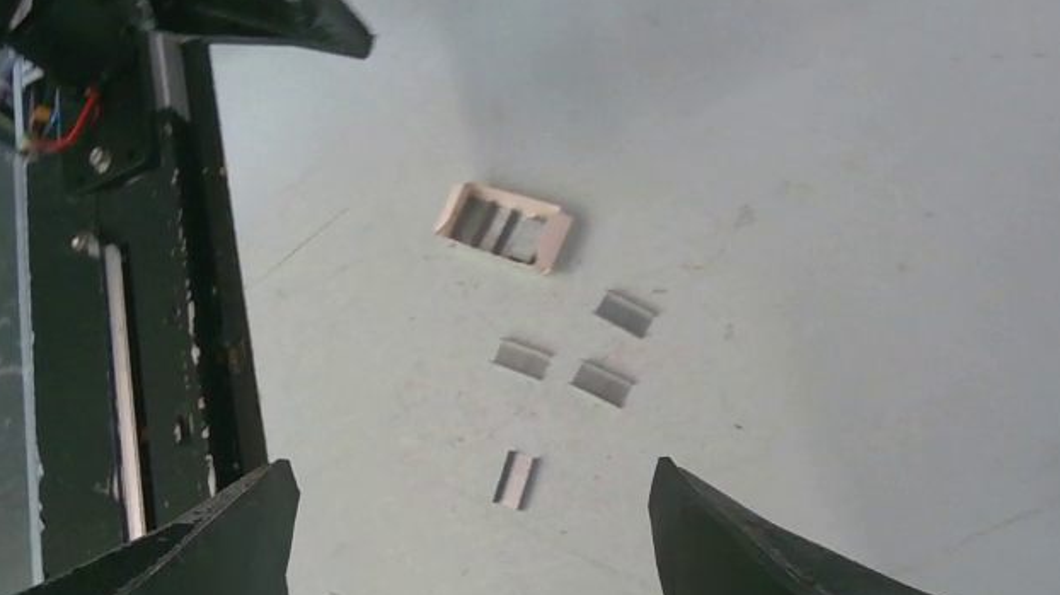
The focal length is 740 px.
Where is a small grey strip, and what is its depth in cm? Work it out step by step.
Location: (609, 386)
Edge pixels: (577, 370), (628, 395)
Size in pixels = √((628 − 577)² + (395 − 370)²) = 57 px
True size ≈ 2.6 cm
Depth = focal length × true size ÷ size in pixels = 740 × 2.6 ÷ 57 = 33.8 cm
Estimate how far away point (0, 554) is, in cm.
43.2
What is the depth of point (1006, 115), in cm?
31.6
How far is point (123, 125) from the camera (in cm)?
47.2
